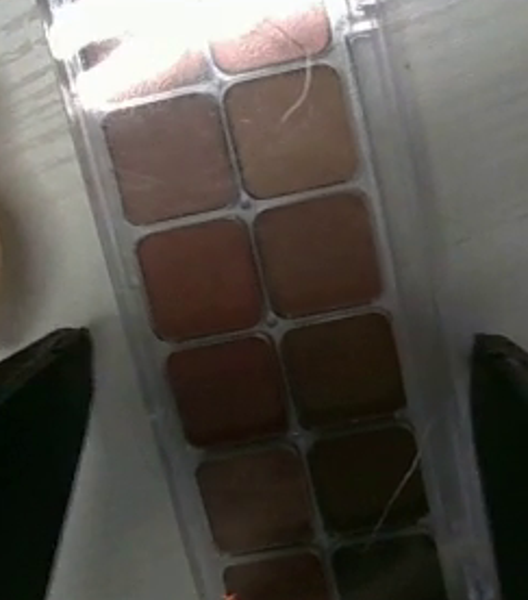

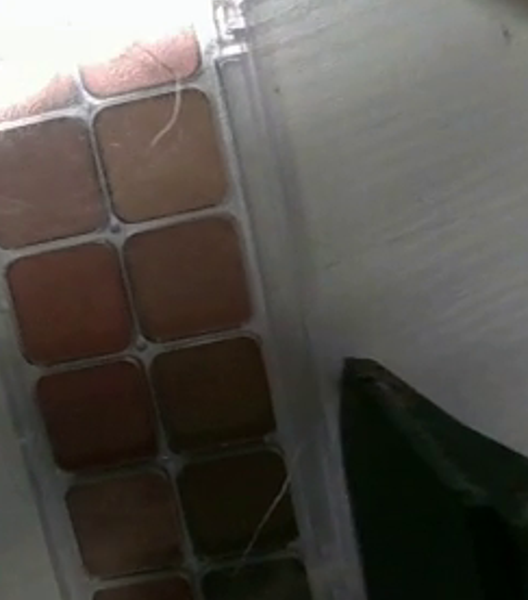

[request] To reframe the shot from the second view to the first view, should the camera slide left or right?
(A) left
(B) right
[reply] A
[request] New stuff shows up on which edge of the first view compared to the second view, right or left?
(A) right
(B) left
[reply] B
